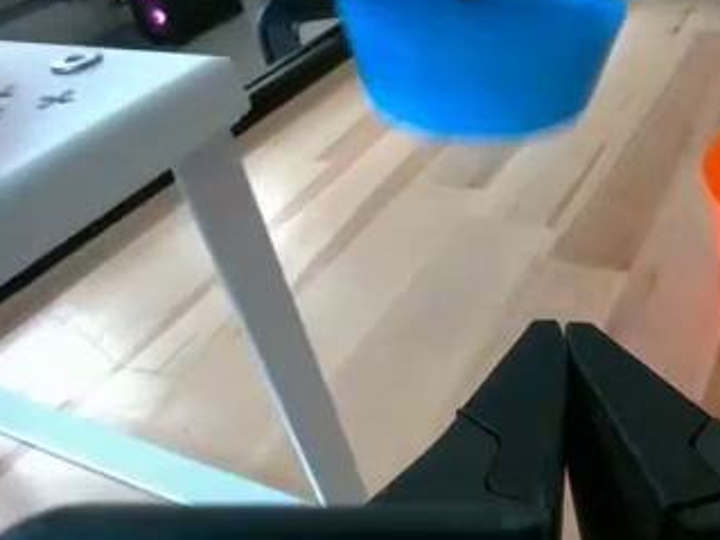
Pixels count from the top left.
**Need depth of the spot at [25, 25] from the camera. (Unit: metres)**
about 3.814 metres

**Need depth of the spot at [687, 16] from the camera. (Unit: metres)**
about 0.522 metres

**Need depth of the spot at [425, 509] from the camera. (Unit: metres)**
about 0.035 metres

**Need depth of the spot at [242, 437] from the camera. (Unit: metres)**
about 0.287 metres

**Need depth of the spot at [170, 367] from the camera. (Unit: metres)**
about 0.328 metres

